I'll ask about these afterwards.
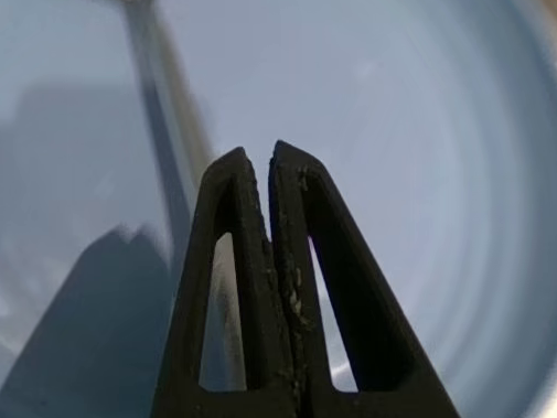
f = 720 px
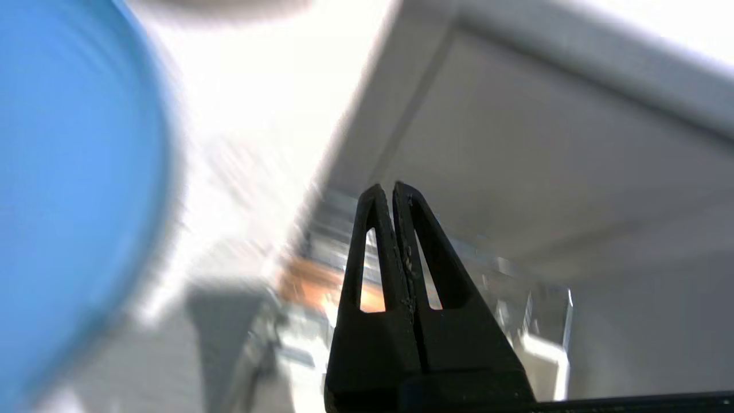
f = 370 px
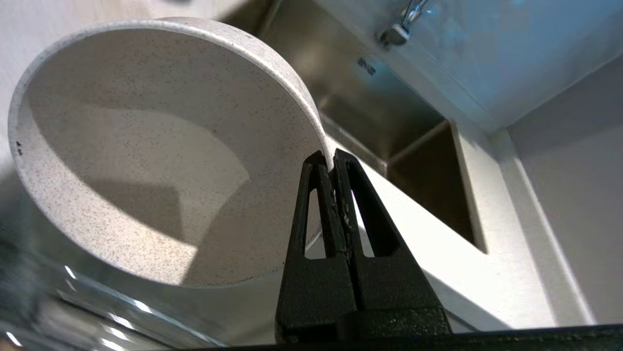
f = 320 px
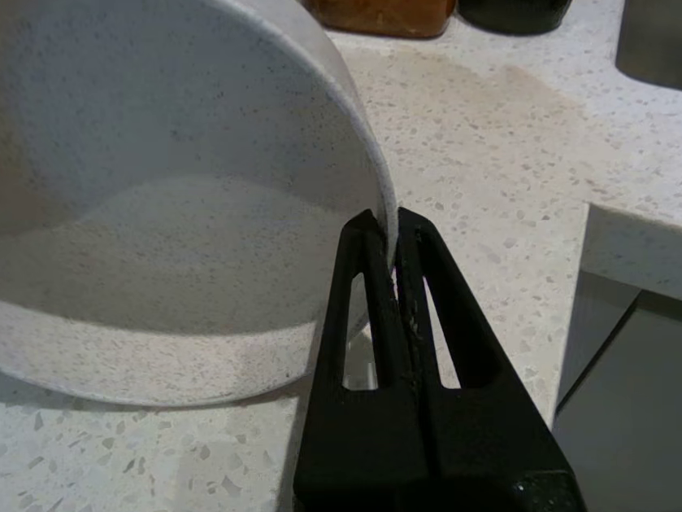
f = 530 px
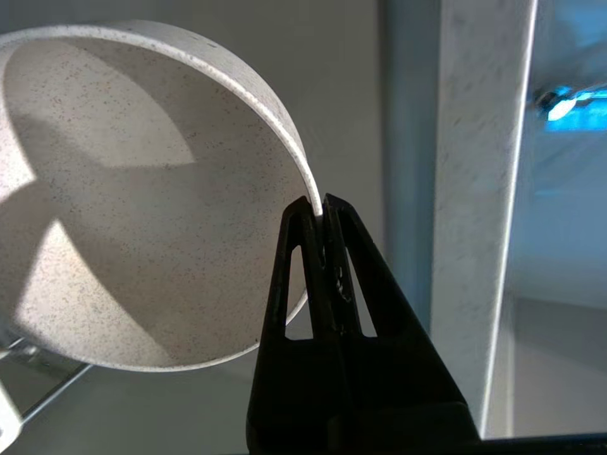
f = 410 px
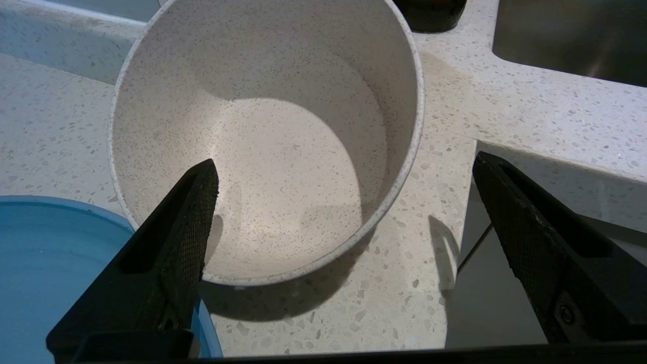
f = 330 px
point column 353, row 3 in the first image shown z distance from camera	0.21 m
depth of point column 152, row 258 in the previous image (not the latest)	0.18 m
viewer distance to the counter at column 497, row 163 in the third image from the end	0.23 m
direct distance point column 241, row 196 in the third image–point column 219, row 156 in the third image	0.03 m
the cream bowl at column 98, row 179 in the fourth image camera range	0.16 m
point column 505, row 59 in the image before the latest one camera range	0.21 m
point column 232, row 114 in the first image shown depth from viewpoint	0.19 m
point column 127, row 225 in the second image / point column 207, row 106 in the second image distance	0.07 m
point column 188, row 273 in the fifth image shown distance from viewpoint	0.18 m
